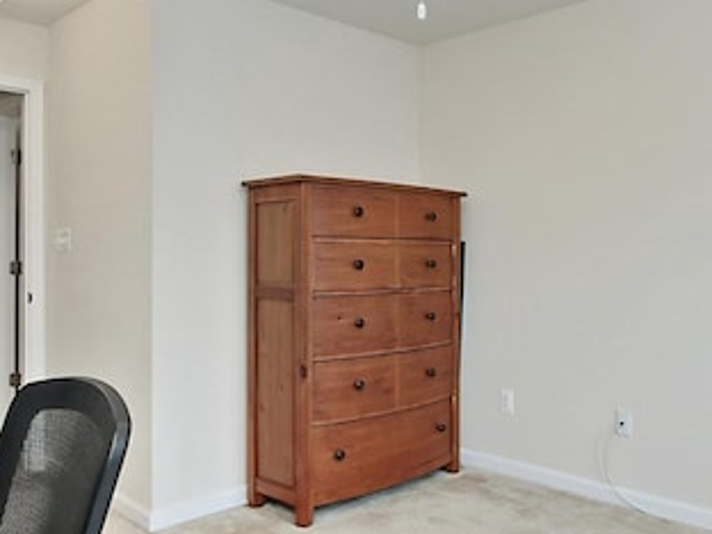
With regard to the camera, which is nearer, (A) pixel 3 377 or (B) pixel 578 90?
(B) pixel 578 90

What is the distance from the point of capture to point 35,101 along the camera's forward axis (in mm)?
4195

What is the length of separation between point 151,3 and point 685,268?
2.63 meters

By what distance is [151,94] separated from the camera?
336 cm

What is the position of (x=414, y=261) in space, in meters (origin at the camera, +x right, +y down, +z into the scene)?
(0.31, -0.03, 3.71)

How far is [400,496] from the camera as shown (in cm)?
360

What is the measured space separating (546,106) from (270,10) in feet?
4.82

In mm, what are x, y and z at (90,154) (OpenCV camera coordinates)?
(-1267, -554, 3803)

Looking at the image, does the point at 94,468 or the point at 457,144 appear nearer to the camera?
the point at 94,468

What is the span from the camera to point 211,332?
3.55 meters

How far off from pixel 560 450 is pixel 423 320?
96 centimetres

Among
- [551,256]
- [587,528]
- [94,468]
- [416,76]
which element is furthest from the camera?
[416,76]

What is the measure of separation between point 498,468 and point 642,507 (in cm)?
87

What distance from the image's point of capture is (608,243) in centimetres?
338

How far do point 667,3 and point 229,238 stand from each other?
2.31 m

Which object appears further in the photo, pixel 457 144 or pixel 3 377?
pixel 3 377

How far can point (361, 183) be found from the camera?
11.3 feet

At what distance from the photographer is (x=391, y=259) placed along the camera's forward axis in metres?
3.61

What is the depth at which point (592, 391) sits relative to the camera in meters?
3.45

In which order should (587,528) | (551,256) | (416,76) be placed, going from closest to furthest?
(587,528)
(551,256)
(416,76)

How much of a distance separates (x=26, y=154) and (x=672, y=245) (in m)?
3.35

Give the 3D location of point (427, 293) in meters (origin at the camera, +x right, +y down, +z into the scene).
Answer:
(0.39, 0.14, 3.79)

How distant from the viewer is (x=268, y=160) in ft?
12.3
